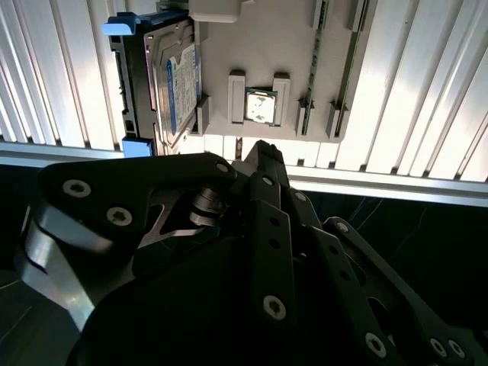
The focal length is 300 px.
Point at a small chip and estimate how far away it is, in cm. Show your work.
Pixel: (259, 105)
Edge pixels: (258, 122), (261, 90)
Apparent size = sqrt((261 - 258)**2 + (122 - 90)**2) = 32 px
Real size ~ 3.5 cm
Distance = focal length * real size / apparent size = 300 * 3.5 / 32 = 32.8 cm
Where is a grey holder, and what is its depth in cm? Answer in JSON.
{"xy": [252, 46], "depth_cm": 30.8}
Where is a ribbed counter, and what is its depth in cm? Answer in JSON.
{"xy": [427, 91], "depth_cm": 32.5}
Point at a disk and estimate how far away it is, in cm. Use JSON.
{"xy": [164, 72], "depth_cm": 20.8}
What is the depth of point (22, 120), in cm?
38.1
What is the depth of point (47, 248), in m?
0.07
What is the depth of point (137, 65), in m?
0.18
